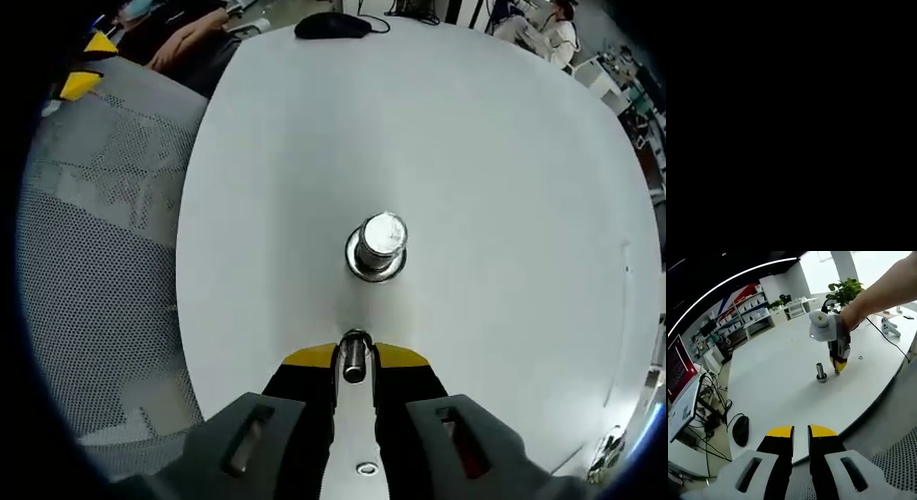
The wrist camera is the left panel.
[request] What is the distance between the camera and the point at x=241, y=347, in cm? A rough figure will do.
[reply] 14 cm
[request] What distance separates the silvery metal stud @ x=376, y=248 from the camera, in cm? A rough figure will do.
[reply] 8 cm
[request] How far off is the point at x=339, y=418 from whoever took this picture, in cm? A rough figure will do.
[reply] 13 cm
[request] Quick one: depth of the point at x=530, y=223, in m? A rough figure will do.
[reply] 0.14 m
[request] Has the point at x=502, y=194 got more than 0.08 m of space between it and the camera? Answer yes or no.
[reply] Yes
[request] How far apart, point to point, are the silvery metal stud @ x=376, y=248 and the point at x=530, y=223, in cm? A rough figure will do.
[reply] 16 cm
